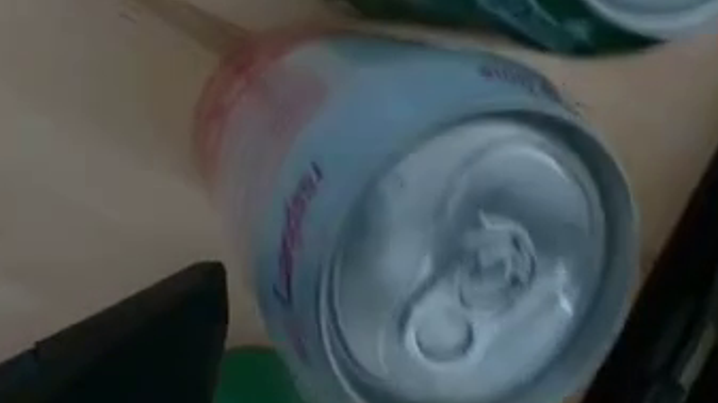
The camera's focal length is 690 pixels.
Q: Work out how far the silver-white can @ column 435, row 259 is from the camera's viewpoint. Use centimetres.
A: 10.0 cm
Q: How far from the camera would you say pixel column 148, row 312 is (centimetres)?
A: 8.5 cm
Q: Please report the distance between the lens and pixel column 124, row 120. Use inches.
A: 7.8 in
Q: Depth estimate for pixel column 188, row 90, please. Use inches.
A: 8.0 in
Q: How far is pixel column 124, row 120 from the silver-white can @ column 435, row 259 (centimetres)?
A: 13.0 cm
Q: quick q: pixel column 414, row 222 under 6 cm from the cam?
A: No
